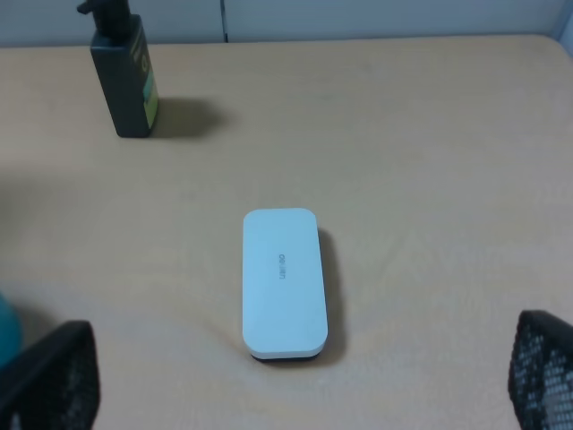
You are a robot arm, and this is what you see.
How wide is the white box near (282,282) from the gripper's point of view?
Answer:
about 5.7 centimeters
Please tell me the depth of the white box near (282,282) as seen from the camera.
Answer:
about 38.5 centimeters
